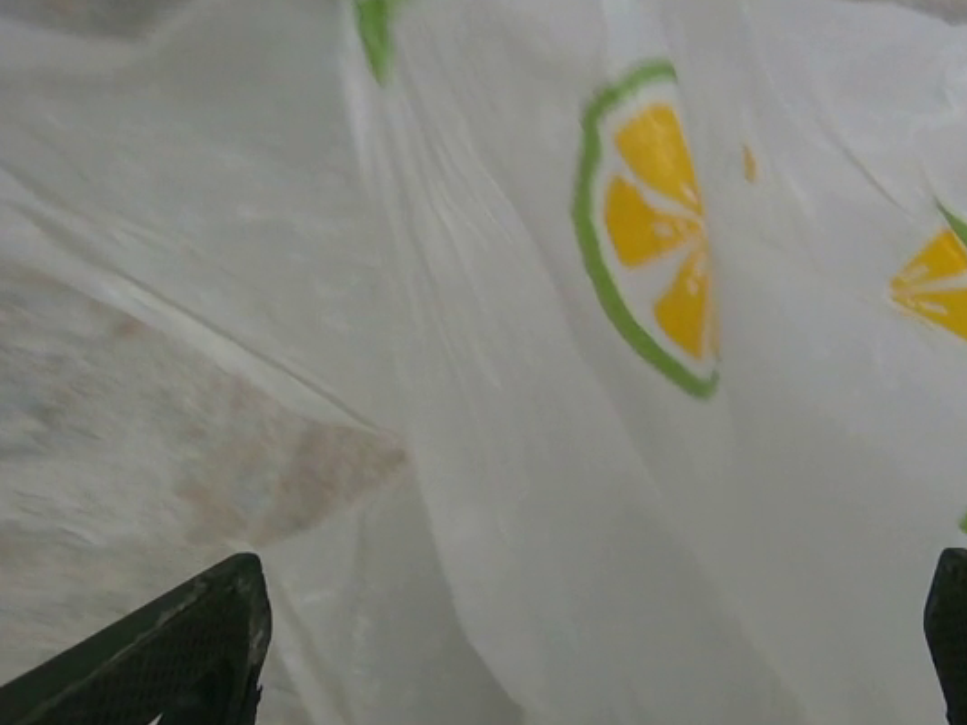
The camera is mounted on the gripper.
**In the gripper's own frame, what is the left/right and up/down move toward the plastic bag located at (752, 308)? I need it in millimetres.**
55 millimetres right / 29 millimetres down.

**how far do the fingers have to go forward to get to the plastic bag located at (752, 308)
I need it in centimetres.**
15.8 centimetres.

